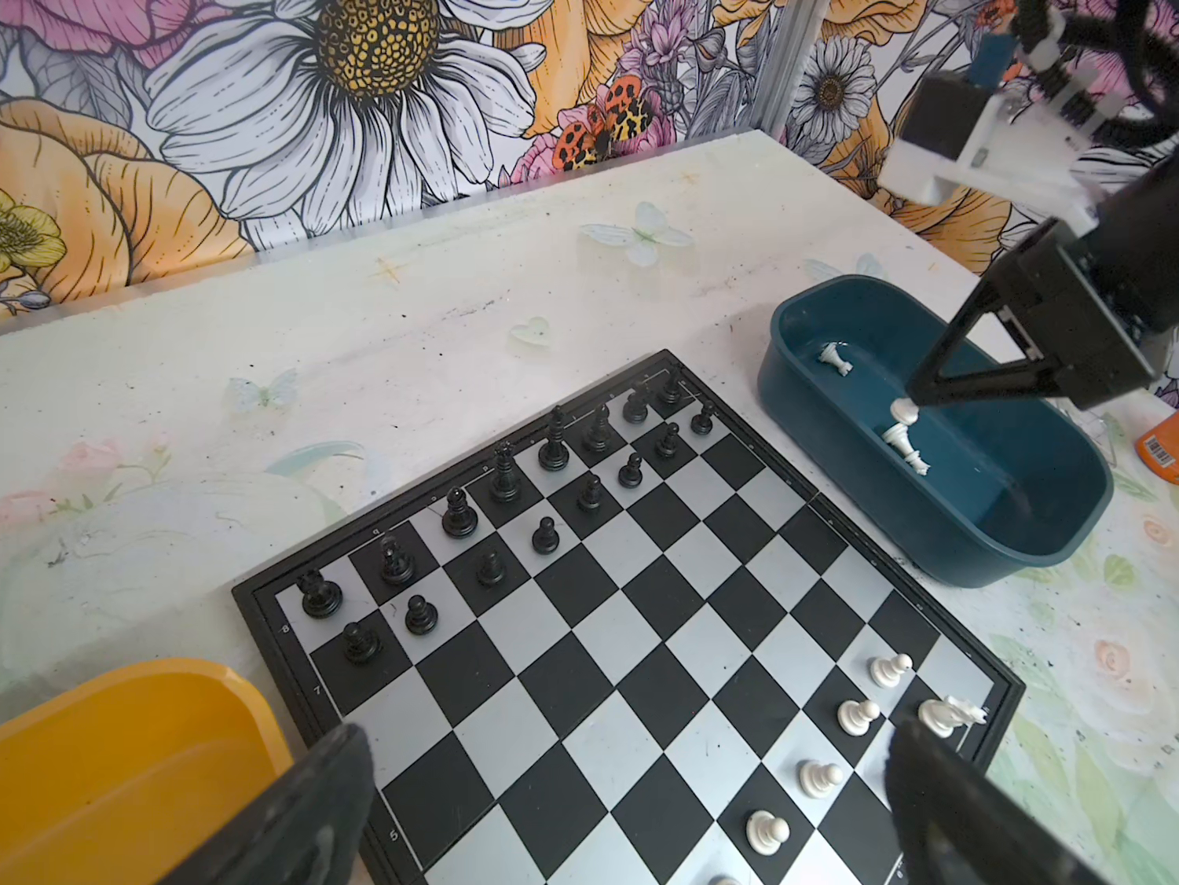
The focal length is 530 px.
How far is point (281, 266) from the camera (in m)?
0.44
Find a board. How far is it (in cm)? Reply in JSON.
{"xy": [612, 702], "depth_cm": 27.2}
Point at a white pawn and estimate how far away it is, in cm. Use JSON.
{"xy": [769, 830], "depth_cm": 24.1}
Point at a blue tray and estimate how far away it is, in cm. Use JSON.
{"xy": [1015, 493], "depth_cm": 43.4}
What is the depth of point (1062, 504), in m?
0.39
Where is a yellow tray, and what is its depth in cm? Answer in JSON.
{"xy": [51, 817], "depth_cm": 21.3}
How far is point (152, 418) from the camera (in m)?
0.34
